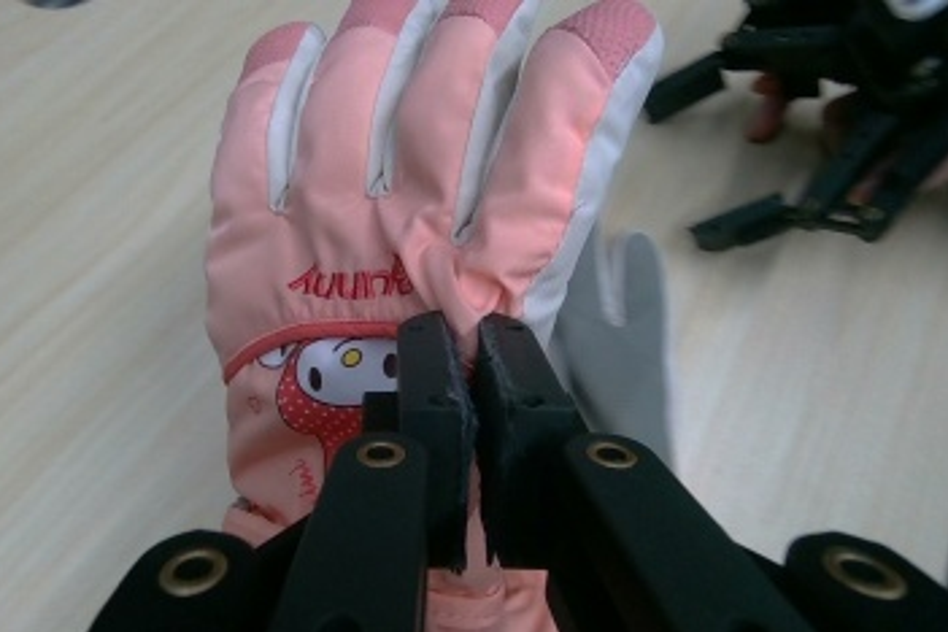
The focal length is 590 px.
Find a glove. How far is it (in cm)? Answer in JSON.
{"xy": [414, 168], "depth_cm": 13.3}
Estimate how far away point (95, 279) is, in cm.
25.3
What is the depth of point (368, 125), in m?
0.138
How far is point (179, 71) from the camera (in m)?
0.308
